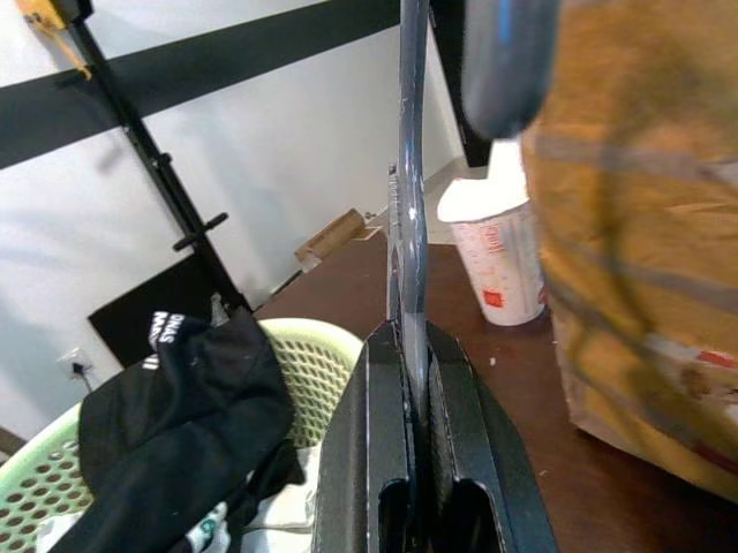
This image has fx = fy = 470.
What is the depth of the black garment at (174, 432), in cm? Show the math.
Physical size ≈ 16.1 cm
Endpoints: (80, 435), (289, 429)
Size in pixels = √((289 - 80)² + (435 - 429)²) = 209 px
Depth = focal length · physical size / size in pixels = 470 · 16.1 / 209 = 36.2 cm
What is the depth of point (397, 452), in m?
0.070
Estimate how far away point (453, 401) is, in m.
0.076
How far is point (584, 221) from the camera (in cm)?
18.4
